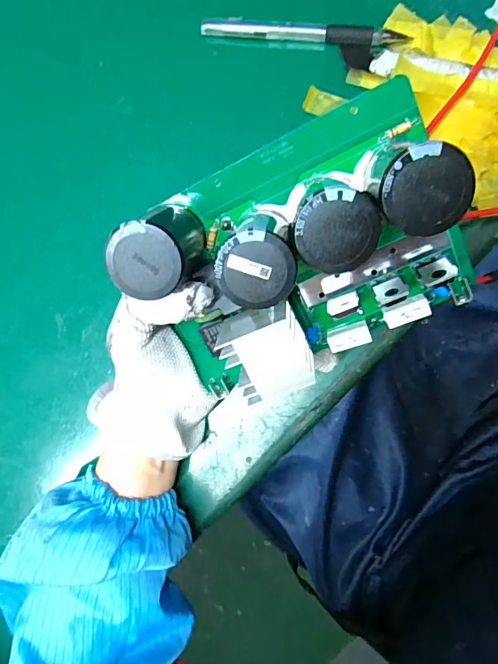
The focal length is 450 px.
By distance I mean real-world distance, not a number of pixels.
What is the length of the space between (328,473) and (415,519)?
0.092 metres

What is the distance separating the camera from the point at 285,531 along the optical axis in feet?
1.330

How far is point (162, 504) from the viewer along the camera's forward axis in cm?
28.5

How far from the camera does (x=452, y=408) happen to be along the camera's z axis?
424mm

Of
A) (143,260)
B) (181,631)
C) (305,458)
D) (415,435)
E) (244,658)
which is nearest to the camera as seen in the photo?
(143,260)

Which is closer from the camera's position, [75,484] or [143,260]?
[143,260]

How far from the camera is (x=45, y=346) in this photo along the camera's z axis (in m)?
0.326

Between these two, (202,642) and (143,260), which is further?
(202,642)

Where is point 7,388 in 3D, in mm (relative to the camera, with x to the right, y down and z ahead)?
(-178, 41, 335)

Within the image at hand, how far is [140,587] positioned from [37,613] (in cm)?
6.5

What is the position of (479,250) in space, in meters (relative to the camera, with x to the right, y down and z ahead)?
(0.153, -0.054, 0.301)

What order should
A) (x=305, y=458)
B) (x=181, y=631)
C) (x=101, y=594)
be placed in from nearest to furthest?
1. (x=101, y=594)
2. (x=181, y=631)
3. (x=305, y=458)

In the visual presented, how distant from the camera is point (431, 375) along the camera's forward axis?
419 mm

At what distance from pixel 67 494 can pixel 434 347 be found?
1.061ft

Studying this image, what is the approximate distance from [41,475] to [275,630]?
0.983 m

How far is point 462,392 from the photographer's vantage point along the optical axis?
41.9 cm

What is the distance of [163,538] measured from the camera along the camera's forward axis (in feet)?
0.879

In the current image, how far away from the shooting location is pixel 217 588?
3.601 ft

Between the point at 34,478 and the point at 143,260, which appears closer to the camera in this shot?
the point at 143,260

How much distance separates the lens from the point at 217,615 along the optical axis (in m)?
1.094

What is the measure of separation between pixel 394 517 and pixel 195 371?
9.91 inches

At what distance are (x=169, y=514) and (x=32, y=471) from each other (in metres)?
0.117

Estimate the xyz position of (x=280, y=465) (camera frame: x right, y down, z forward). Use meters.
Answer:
(0.027, 0.113, 0.383)
